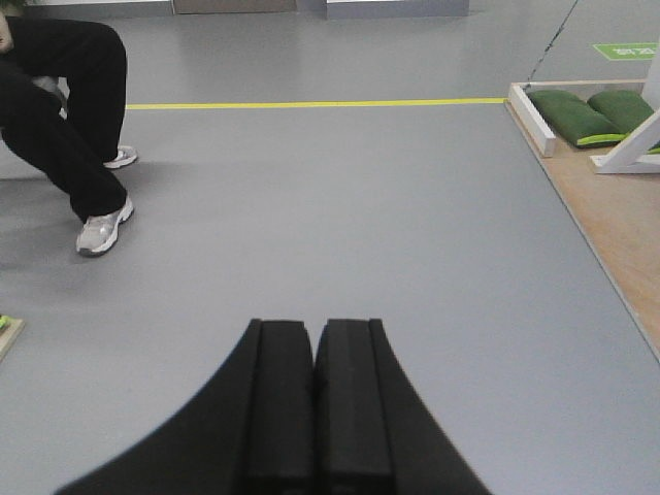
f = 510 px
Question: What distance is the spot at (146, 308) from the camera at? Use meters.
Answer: It's roughly 1.375 meters from the lens.

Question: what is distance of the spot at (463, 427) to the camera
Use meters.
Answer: That's 1.051 meters.

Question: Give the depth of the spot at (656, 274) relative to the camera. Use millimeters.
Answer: Depth: 1358 millimeters.

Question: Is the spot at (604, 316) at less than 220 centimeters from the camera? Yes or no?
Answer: yes

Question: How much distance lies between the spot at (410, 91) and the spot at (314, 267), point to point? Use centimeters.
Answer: Somewhere around 134.7 centimeters.

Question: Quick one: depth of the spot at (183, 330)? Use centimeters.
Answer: 130.4 centimeters.

